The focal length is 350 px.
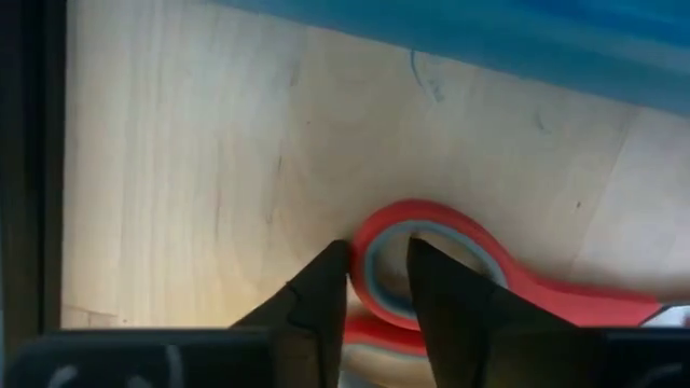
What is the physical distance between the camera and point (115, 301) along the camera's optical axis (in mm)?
103

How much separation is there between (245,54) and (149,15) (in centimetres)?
2.4

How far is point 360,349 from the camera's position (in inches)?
4.40

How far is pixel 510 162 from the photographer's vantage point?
0.303 ft

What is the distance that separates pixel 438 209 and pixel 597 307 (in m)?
0.056

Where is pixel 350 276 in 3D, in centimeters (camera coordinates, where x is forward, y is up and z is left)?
(10.3, -2.3, -0.1)

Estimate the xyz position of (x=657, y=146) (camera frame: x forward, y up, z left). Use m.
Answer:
(0.090, 0.013, -0.080)

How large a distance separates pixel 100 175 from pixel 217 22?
0.166 ft

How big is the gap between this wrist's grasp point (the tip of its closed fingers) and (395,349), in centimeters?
2.9

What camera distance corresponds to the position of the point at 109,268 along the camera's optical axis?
100 millimetres

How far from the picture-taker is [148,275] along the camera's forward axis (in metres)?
0.100

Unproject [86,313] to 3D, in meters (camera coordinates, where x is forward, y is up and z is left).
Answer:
(0.105, -0.035, 0.079)

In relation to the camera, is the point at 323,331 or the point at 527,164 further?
the point at 527,164

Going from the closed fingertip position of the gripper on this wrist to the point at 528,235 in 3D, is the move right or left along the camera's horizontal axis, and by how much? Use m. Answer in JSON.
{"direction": "right", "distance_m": 0.041}

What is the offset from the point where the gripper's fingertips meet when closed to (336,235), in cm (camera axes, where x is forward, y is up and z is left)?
(-0.9, 0.8, 1.3)

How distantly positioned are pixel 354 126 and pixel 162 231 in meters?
0.060

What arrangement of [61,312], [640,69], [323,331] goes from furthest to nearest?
[61,312] > [640,69] > [323,331]

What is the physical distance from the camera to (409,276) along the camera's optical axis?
0.333ft

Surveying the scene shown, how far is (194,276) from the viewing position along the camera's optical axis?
0.100 meters

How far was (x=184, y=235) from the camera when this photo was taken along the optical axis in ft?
0.315

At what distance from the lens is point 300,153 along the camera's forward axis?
91 mm

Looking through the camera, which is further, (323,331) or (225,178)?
(225,178)

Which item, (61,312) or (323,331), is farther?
(61,312)

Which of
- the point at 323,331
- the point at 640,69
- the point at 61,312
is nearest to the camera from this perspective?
the point at 323,331

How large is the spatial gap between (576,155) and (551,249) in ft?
0.090

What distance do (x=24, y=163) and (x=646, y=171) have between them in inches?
6.37

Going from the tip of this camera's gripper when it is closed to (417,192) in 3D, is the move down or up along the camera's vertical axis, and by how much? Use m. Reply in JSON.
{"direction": "up", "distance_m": 0.020}
